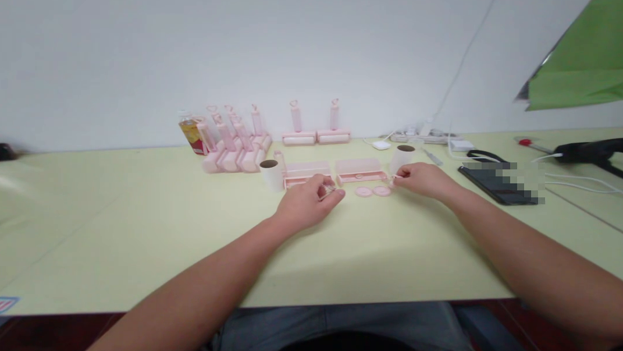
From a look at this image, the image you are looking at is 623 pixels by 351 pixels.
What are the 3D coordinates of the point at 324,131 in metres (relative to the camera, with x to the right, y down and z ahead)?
(0.044, -0.202, 0.650)

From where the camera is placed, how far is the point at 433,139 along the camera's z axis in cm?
64.3

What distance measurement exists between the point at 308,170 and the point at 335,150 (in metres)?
0.169

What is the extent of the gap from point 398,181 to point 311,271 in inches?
10.67

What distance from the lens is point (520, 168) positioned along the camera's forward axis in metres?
0.515

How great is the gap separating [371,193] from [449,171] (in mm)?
248

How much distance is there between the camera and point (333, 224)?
37.7cm

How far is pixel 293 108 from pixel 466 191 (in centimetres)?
51.3

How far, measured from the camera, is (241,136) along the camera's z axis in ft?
1.703

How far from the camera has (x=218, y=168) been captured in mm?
528

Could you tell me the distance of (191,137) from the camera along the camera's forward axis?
59.0cm

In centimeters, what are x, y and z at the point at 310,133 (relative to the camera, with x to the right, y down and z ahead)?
(-0.3, -19.4, 64.6)

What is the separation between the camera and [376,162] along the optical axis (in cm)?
52.8

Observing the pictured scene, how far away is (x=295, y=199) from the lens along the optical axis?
286mm

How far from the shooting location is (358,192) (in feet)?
1.434

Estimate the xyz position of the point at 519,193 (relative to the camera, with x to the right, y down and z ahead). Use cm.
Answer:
(44.6, 5.0, 40.9)
